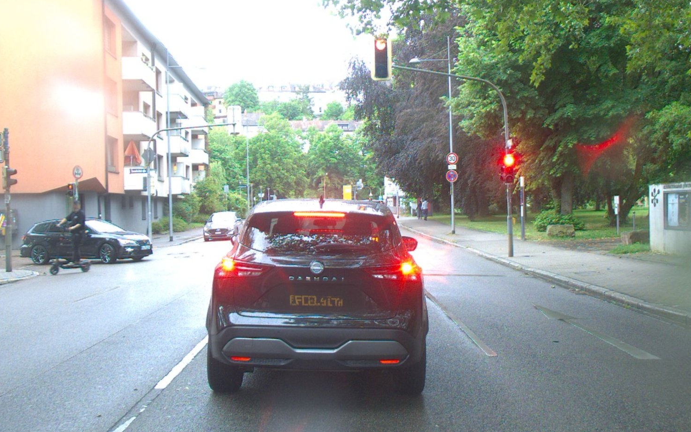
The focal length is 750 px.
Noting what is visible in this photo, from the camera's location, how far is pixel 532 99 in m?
33.5

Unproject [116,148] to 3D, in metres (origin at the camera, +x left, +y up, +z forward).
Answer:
(11.70, 3.30, 38.59)

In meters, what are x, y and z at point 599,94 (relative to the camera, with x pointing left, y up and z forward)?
(-11.18, 5.09, 32.95)

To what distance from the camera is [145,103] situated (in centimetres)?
4595

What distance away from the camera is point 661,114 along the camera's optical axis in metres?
29.6

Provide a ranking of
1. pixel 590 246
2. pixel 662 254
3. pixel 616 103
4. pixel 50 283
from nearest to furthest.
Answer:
pixel 50 283 < pixel 662 254 < pixel 590 246 < pixel 616 103

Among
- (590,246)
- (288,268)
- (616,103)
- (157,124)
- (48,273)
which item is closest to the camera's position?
(288,268)

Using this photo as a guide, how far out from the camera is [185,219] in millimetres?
53698

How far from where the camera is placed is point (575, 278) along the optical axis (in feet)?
53.2

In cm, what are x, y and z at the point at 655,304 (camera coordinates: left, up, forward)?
(-492, -134, 1193)

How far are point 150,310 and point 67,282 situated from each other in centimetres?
695

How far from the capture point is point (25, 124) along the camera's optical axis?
111ft

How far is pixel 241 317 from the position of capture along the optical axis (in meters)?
5.79

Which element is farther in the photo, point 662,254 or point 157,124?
point 157,124

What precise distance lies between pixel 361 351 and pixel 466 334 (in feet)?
13.6

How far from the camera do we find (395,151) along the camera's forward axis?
60070 millimetres

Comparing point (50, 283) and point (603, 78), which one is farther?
point (603, 78)

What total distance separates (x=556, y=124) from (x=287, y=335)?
32.9 metres

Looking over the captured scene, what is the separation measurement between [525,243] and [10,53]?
78.2ft

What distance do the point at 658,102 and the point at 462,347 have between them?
27.5 metres

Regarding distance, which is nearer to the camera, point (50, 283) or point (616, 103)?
point (50, 283)

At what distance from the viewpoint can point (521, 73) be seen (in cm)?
3297

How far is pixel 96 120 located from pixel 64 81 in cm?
218
